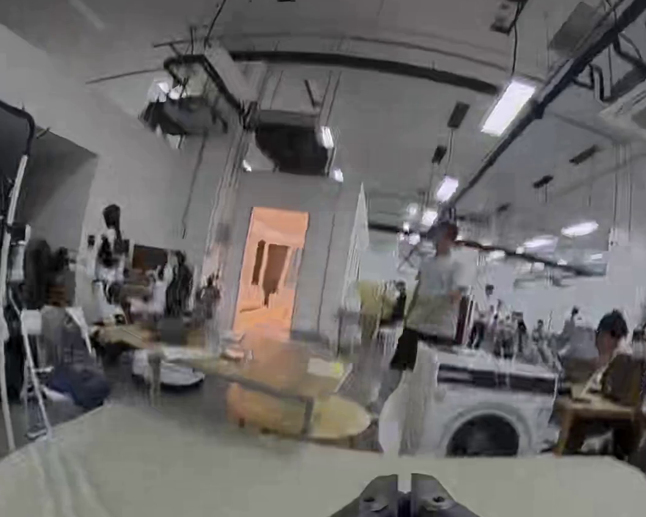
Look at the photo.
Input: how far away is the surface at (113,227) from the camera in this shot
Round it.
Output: about 3.2 metres
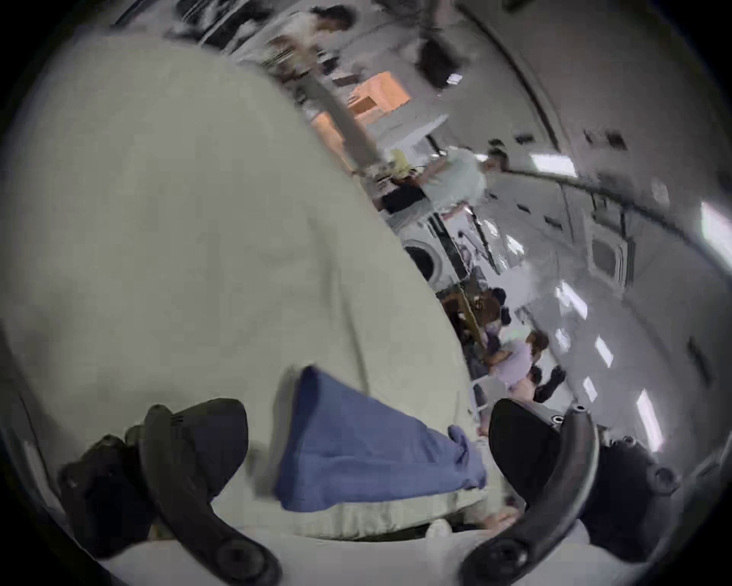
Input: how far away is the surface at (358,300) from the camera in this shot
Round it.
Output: about 0.3 metres
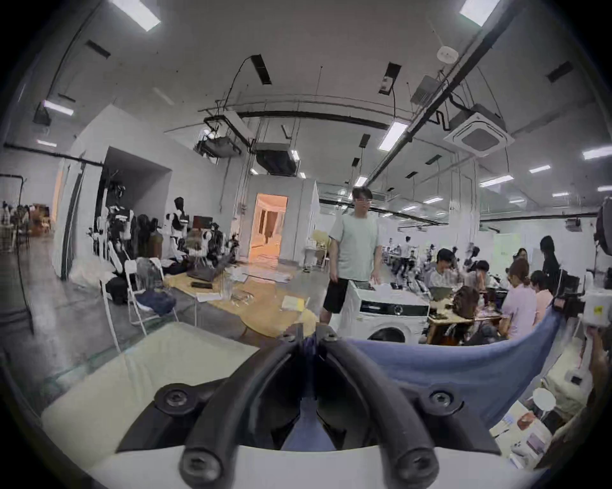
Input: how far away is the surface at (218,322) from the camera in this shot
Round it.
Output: about 2.0 metres
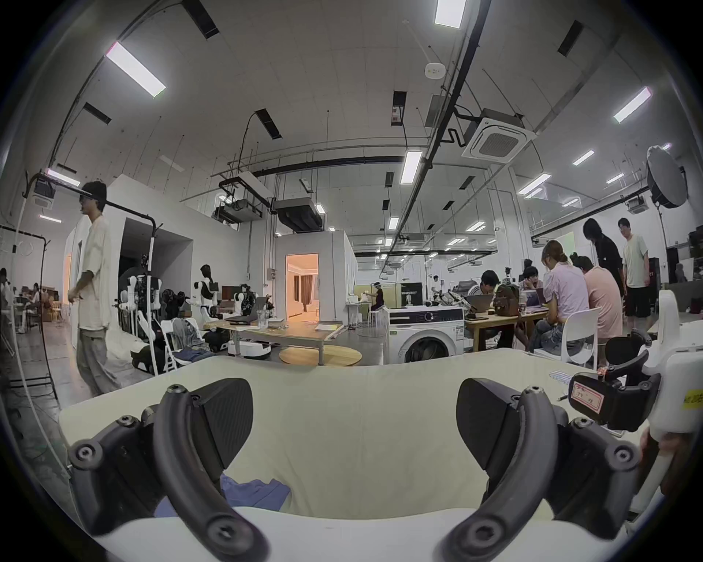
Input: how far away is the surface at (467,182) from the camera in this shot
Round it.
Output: about 6.7 metres
